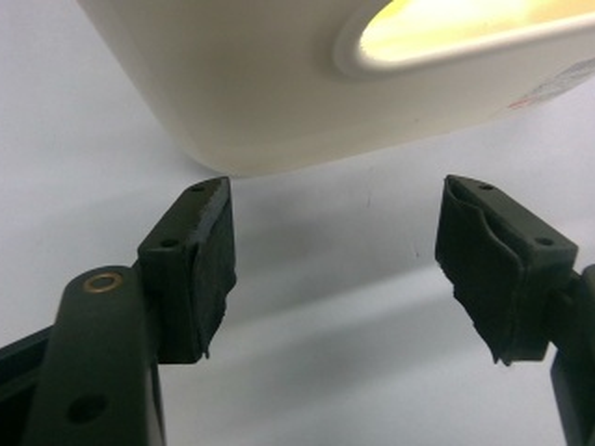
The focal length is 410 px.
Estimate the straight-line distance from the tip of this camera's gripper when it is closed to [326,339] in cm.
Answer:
6.5

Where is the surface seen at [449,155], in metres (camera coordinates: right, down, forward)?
(0.064, -0.029, 0.169)

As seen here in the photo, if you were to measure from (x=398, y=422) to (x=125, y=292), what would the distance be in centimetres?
12.0

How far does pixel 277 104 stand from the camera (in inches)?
3.41

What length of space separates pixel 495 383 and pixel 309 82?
139 millimetres

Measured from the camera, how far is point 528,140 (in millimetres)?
173

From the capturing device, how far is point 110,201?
152 mm

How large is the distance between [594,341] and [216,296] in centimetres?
7.1

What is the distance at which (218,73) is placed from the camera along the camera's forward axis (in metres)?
0.072

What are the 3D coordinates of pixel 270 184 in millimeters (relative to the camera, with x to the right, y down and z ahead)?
(-10, -15, 159)

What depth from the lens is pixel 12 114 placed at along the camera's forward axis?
154 mm

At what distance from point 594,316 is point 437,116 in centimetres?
8.1

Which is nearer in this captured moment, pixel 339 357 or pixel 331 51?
pixel 331 51

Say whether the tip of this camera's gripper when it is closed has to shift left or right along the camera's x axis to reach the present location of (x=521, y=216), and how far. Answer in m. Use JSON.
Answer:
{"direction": "right", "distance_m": 0.040}

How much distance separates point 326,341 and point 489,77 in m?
0.103

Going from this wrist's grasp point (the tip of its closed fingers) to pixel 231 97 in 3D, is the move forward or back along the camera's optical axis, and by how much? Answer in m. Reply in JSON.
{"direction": "back", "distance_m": 0.027}

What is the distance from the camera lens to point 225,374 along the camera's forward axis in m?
0.145

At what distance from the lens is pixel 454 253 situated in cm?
9.8

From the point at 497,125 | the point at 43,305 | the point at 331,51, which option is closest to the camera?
the point at 331,51

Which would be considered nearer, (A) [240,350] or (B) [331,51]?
(B) [331,51]

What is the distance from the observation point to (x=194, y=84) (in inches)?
3.04

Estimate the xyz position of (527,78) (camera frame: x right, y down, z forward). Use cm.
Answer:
(6.3, -4.0, 10.8)

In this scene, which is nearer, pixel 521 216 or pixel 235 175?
pixel 521 216

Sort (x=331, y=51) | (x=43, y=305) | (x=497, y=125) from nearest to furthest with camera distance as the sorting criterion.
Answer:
1. (x=331, y=51)
2. (x=43, y=305)
3. (x=497, y=125)

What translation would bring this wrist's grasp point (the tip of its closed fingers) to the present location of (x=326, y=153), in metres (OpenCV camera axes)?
(0.002, -0.020, 0.035)

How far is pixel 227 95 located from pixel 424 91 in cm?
4.9

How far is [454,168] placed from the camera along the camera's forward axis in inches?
6.61
